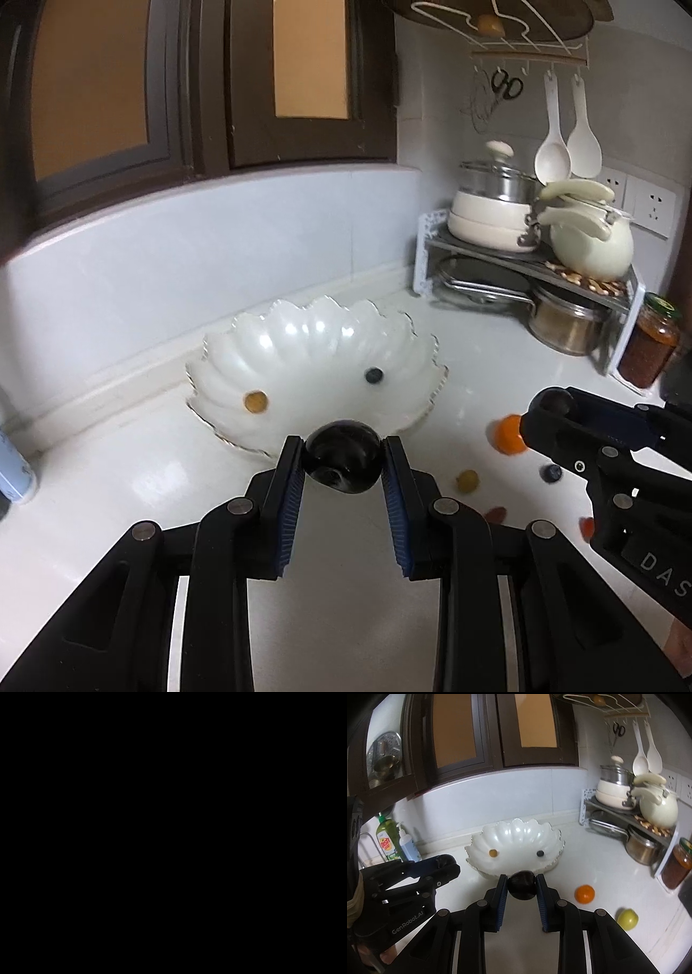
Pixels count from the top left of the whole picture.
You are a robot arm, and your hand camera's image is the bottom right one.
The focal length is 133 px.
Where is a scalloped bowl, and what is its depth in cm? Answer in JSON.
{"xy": [515, 832], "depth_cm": 48.1}
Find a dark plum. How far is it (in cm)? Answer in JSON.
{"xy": [522, 884], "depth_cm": 10.8}
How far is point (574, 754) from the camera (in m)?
0.483
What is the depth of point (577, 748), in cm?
46.8
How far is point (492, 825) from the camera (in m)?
0.514
